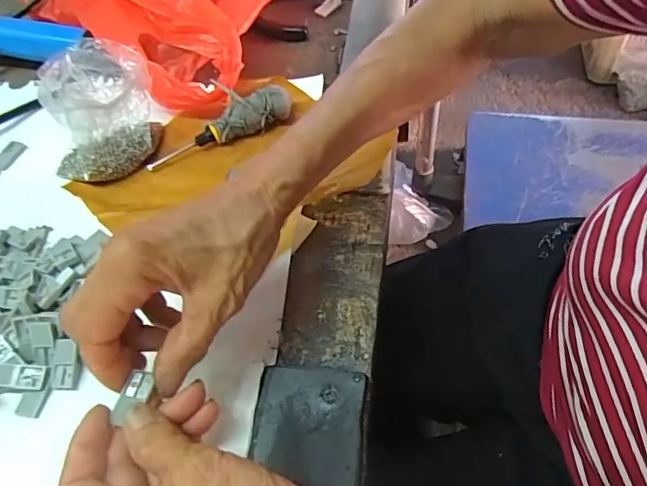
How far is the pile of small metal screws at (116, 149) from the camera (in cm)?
38.8
